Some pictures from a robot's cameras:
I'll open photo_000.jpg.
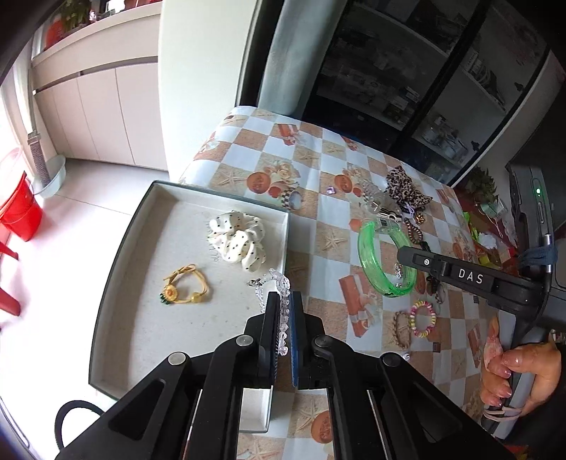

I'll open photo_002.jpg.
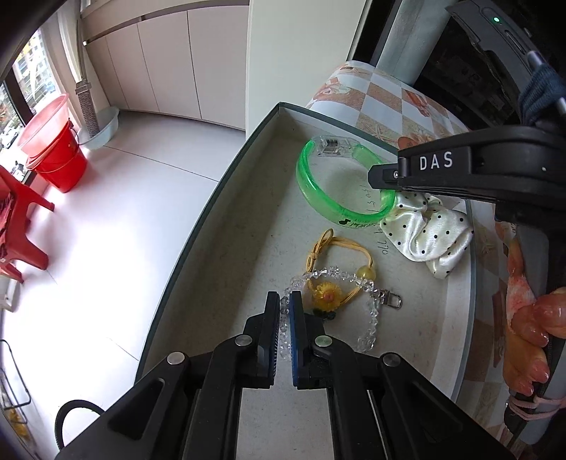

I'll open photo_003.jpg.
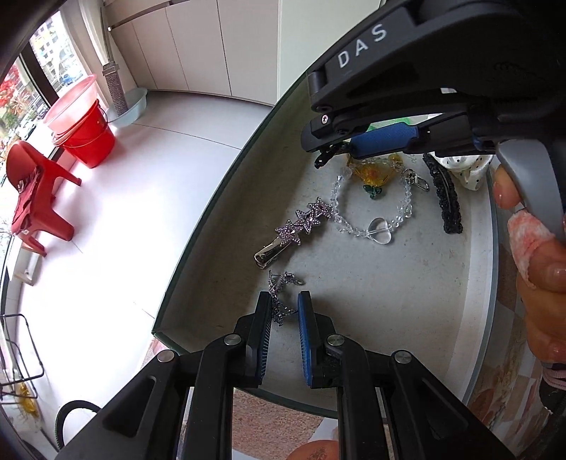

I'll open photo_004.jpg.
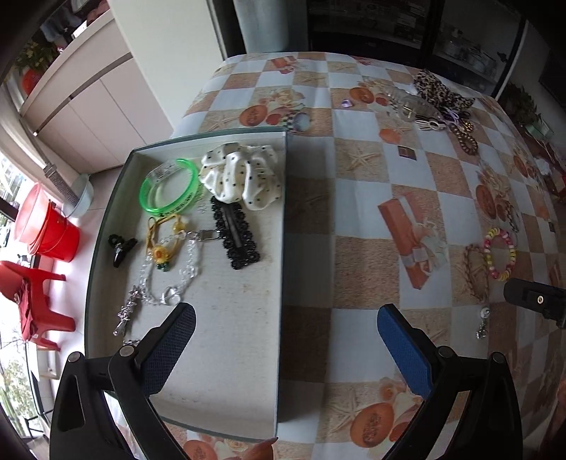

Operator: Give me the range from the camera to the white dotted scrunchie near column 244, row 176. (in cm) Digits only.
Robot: 16.5
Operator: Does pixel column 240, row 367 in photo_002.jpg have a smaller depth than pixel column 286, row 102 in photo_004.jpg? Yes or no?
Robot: Yes.
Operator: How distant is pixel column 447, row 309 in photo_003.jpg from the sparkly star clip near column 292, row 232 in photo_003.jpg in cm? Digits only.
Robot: 13.7
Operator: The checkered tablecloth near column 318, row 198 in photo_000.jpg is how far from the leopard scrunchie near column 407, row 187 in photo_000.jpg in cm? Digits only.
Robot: 22.0
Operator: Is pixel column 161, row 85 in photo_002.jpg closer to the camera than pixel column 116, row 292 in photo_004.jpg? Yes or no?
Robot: No.
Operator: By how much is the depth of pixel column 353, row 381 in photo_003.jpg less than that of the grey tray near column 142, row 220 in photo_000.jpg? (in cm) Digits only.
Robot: 20.3
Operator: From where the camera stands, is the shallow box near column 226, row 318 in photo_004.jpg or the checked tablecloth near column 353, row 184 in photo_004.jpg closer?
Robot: shallow box
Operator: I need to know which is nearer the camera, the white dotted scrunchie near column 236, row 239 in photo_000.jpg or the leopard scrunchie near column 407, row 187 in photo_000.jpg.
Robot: white dotted scrunchie
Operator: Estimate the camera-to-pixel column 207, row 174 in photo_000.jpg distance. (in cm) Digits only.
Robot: 34.8
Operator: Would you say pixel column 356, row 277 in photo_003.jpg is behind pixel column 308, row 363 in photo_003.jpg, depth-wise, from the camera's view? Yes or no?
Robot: Yes.
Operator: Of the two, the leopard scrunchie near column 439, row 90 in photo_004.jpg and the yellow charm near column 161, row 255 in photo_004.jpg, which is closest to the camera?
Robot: yellow charm
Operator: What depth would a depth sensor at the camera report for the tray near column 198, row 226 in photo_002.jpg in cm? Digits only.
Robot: 11.4
